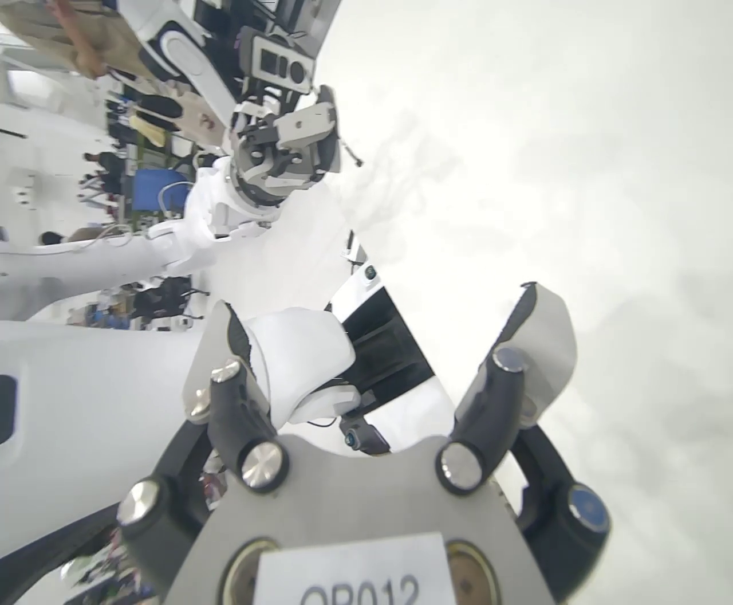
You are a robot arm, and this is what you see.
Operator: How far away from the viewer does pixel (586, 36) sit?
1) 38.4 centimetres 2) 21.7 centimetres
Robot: 2) 21.7 centimetres
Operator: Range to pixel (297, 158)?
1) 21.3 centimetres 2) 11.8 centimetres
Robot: 1) 21.3 centimetres
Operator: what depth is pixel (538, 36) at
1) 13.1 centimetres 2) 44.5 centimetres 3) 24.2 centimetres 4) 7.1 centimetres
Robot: 3) 24.2 centimetres
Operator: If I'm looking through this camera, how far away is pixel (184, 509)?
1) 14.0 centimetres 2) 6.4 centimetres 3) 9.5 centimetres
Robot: 2) 6.4 centimetres
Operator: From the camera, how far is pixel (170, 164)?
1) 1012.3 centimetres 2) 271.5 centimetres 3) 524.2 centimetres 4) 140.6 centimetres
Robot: 2) 271.5 centimetres
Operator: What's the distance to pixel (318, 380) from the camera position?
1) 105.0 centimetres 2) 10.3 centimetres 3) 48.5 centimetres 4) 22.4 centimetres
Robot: 3) 48.5 centimetres
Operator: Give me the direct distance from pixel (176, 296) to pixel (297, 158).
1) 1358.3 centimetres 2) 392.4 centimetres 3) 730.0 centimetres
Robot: 2) 392.4 centimetres
